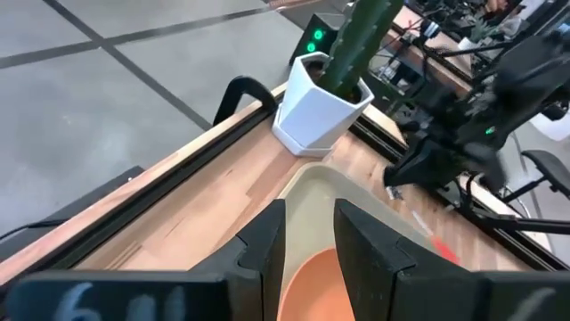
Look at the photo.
Input: Please tell me the depth of the tray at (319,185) as seen from the camera. Report lengths in cm. Round it. Spell it out.
Output: Fifty centimetres.
Input: Where does the tray sit laterally compared with the fingertips? Report lengths in cm. Round it. Spell it out.
Output: Right four centimetres.
